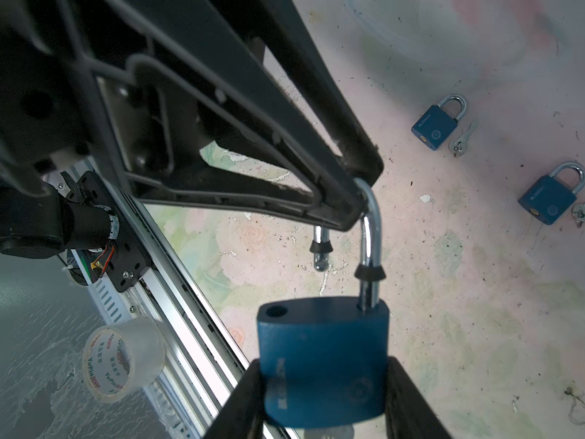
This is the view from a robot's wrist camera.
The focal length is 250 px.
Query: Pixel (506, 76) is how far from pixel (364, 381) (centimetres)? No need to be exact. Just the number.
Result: 36
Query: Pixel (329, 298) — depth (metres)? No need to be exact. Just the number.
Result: 0.09
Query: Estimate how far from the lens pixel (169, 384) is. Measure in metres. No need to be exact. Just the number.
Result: 0.37
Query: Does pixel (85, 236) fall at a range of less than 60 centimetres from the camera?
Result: yes
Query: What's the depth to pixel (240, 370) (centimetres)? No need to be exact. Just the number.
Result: 35
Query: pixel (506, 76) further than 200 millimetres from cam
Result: yes
